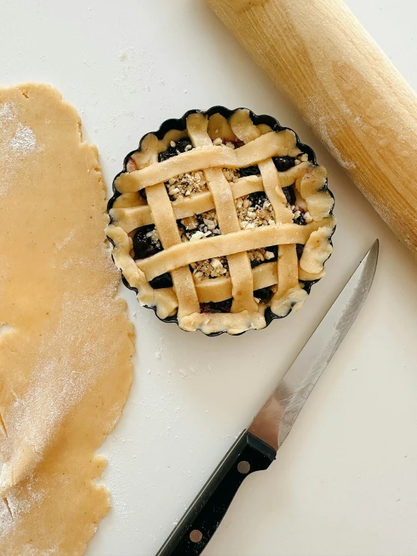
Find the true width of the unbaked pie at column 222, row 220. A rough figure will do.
12 centimetres

